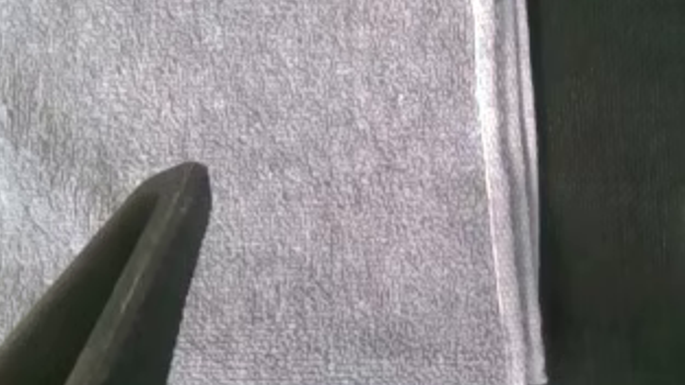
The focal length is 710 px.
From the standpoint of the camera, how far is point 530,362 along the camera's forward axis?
20.4cm

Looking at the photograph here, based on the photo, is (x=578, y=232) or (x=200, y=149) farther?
(x=200, y=149)

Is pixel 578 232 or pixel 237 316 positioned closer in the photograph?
pixel 578 232

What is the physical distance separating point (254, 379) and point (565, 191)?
0.369ft

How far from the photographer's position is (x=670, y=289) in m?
0.195

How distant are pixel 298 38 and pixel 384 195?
0.052m

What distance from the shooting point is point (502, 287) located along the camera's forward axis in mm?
201

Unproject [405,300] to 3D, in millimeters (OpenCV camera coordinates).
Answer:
(19, 32, 210)

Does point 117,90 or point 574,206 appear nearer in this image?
point 574,206

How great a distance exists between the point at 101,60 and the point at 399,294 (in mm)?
117

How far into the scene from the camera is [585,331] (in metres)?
0.202

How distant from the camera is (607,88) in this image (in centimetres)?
19.7

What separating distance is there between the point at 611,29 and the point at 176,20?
0.418ft

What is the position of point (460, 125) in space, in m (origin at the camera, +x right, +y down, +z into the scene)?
(0.034, -0.019, 0.202)

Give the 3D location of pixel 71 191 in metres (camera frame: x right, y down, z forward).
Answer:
(-0.086, 0.000, 0.232)

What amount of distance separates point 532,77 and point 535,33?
1.2 cm

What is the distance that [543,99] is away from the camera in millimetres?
202

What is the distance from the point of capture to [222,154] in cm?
22.1

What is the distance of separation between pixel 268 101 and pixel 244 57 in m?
0.015

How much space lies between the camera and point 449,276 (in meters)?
0.205

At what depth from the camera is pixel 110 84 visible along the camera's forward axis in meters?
0.228
